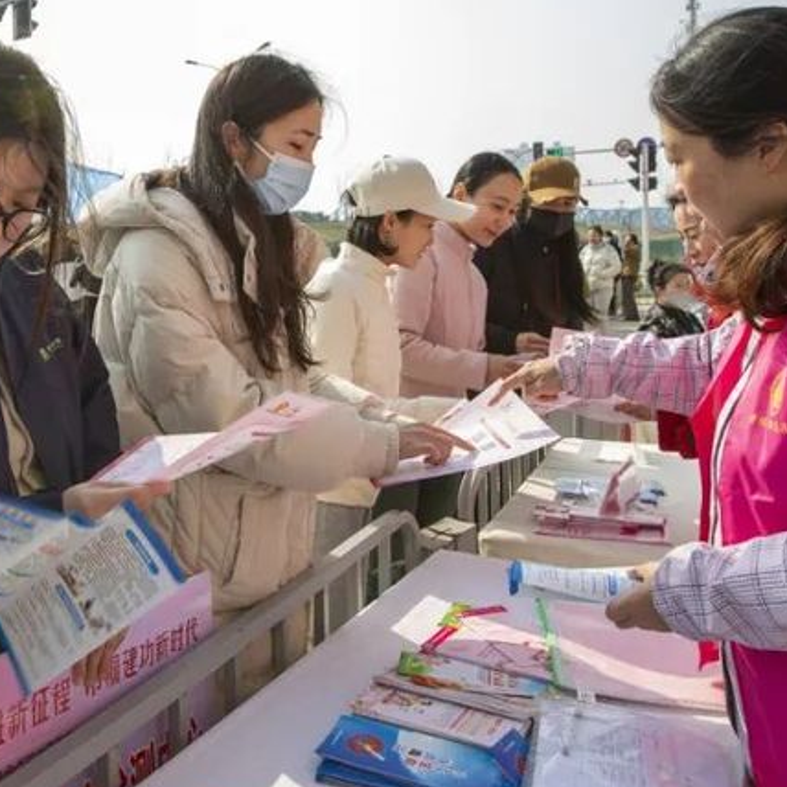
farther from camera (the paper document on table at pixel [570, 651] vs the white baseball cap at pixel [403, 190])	white baseball cap
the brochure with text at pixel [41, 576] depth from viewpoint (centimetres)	113
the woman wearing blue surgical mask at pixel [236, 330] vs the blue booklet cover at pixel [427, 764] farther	woman wearing blue surgical mask
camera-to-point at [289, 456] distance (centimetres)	163
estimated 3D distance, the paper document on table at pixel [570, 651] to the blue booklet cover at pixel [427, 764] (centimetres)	37
